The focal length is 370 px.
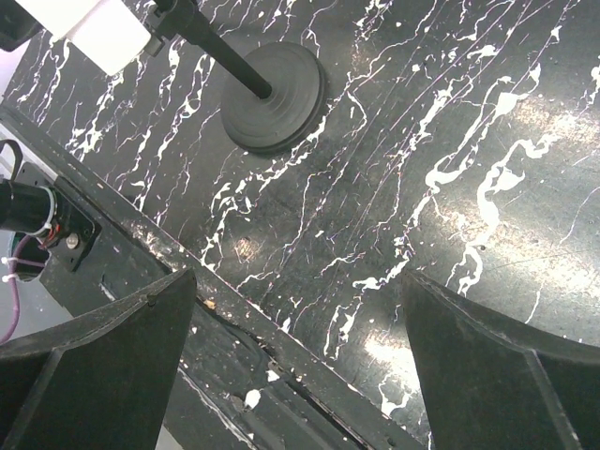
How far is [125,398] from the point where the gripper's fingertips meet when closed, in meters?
0.076

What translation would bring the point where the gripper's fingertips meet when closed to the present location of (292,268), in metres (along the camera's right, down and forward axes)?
(-0.005, 0.016, 0.184)

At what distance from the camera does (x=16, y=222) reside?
434 millimetres

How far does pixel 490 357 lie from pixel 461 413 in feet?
0.079

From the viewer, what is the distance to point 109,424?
0.083m

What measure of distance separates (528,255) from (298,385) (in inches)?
8.29

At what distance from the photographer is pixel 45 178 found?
49.9 centimetres

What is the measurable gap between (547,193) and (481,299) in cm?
8.9

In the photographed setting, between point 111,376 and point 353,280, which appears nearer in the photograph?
point 111,376

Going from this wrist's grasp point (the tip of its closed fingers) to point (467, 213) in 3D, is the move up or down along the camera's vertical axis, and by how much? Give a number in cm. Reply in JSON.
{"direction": "up", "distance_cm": 3.2}

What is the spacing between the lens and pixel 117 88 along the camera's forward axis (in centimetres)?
47.6

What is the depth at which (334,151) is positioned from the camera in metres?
0.335

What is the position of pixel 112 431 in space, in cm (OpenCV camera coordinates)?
(-4.4, 4.7, 8.4)

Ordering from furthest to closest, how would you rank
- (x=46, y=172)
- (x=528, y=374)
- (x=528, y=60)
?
(x=46, y=172) > (x=528, y=60) > (x=528, y=374)

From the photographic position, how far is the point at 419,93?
31.1 cm

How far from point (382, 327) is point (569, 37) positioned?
0.260 meters

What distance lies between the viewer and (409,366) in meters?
0.281

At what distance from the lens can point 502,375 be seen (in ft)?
0.244

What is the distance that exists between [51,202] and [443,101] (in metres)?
0.471

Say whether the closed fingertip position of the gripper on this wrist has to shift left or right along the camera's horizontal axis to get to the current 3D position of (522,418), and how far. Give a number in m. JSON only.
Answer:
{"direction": "right", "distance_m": 0.043}

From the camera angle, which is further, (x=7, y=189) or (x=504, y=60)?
(x=7, y=189)

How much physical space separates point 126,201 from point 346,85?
28.8 centimetres

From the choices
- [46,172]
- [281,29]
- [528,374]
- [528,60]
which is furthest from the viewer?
[46,172]

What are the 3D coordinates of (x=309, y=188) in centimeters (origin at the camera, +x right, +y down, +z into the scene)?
(0.9, -3.7, 33.9)

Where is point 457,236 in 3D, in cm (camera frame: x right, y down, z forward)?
(12.1, 0.6, 28.1)

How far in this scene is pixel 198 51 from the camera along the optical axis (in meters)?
0.426
